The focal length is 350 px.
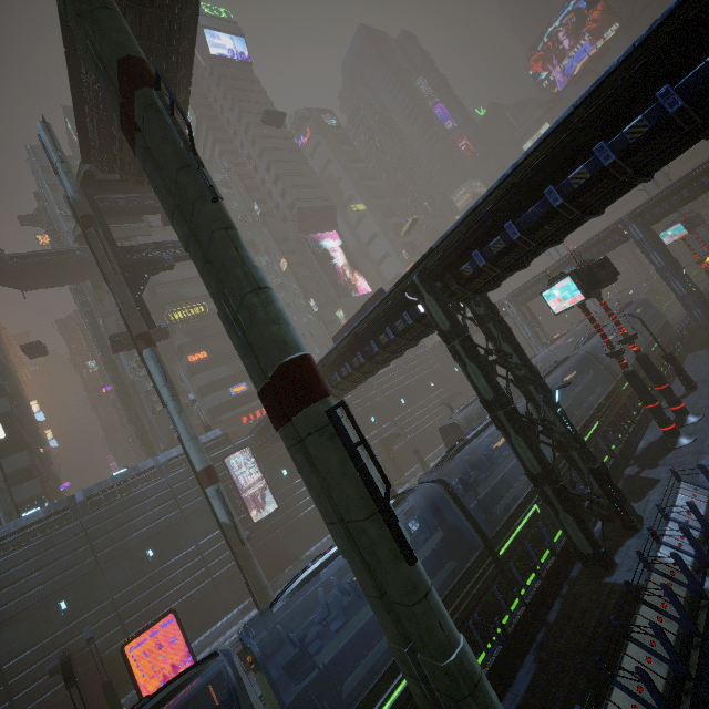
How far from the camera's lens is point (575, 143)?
28.4 ft

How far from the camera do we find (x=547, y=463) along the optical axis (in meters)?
12.2

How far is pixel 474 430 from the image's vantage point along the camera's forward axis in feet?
55.4

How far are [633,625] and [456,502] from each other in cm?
615

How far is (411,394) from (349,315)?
2131 centimetres

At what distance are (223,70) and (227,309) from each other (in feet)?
274

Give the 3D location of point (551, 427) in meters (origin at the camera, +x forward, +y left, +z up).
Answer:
(13.24, -7.35, -2.71)

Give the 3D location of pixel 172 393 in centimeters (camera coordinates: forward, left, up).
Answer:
(2061, 1059, -229)

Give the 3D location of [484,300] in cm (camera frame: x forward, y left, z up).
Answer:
(1478, -543, 224)

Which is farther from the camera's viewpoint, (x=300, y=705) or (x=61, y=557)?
(x=61, y=557)

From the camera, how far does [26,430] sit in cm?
3900

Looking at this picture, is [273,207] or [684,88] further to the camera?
[273,207]

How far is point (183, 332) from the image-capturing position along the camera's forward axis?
149ft

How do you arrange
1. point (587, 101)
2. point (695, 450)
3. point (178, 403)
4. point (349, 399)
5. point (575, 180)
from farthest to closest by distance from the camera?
point (349, 399)
point (178, 403)
point (695, 450)
point (575, 180)
point (587, 101)

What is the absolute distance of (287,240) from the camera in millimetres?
67000

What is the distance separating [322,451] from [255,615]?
967 inches

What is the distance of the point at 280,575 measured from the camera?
30.3 m

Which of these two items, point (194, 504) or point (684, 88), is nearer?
point (684, 88)

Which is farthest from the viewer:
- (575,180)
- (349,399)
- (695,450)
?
(349,399)

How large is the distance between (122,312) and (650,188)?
62564 mm

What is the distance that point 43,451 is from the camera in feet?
147

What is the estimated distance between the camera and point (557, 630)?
10.6 metres

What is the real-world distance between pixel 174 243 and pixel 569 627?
30.2 metres
